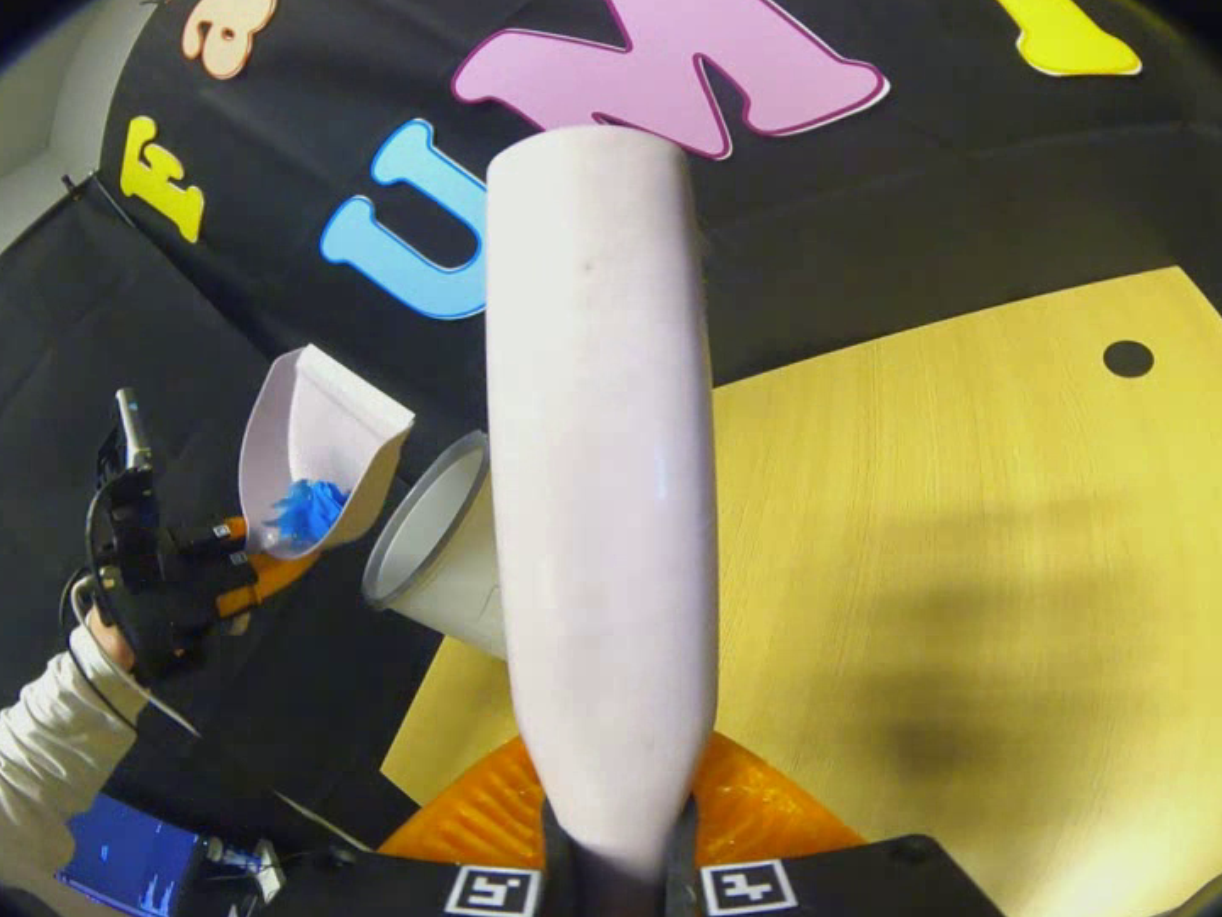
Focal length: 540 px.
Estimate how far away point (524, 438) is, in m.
0.089
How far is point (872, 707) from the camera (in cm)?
35.1
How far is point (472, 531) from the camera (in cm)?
48.2
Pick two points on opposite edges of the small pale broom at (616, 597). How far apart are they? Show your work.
True size ~ 3.8 cm
Edges: (501, 601), (718, 594)
Apparent size = sqrt((718 - 501)**2 + (601 - 594)**2) = 217 px
